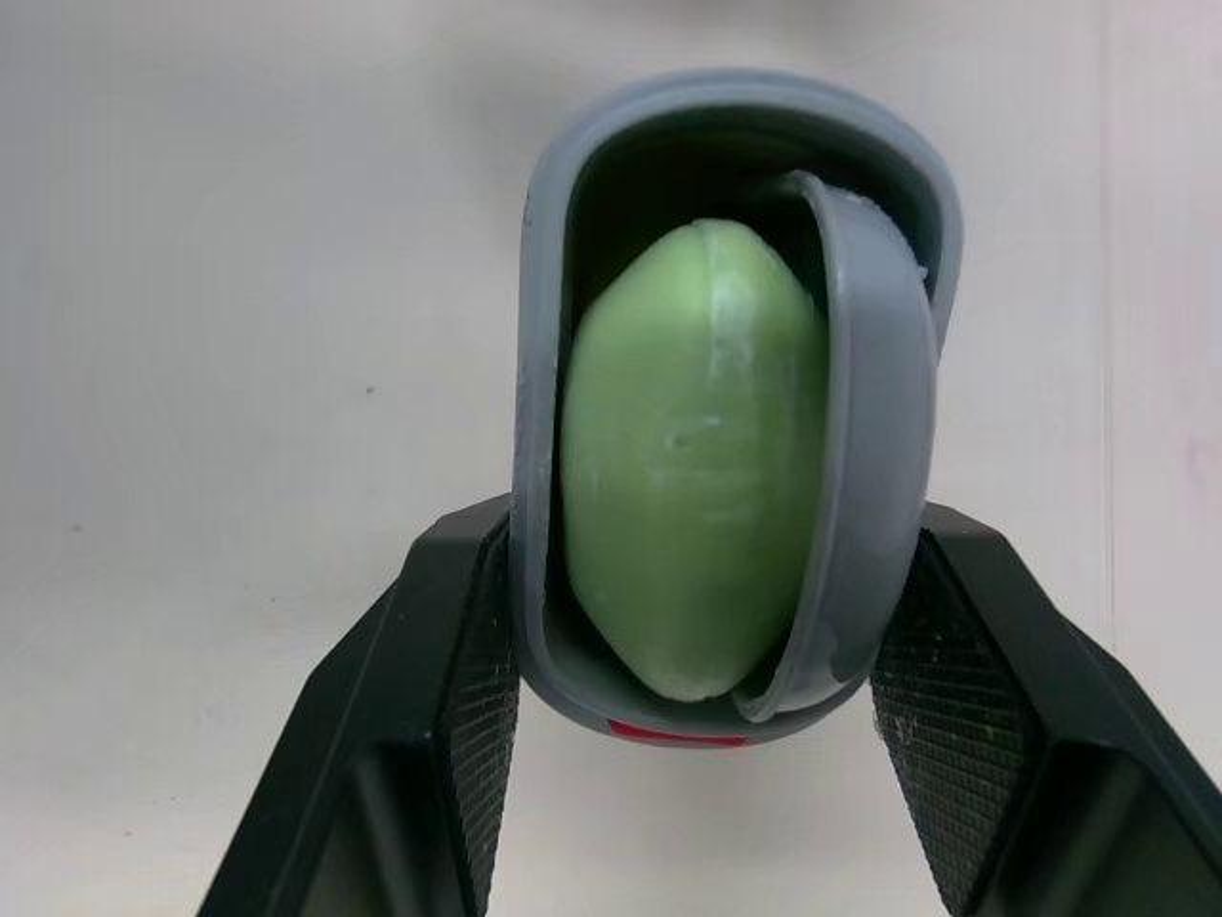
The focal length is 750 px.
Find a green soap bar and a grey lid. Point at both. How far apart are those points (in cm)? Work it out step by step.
Green soap bar: pixel (697, 367), depth ≈ 6.1 cm
Grey lid: pixel (673, 151), depth ≈ 7.0 cm
Difference across the image ≈ 2.1 cm
Depth difference = 7.0 - 6.1 = 0.9 cm
Distance = √(difference across the image² + depth difference²) = √(2.1² + 0.9²) = 2.3 cm
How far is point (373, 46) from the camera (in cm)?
14.8
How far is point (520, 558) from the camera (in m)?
0.072
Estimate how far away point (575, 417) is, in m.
0.067
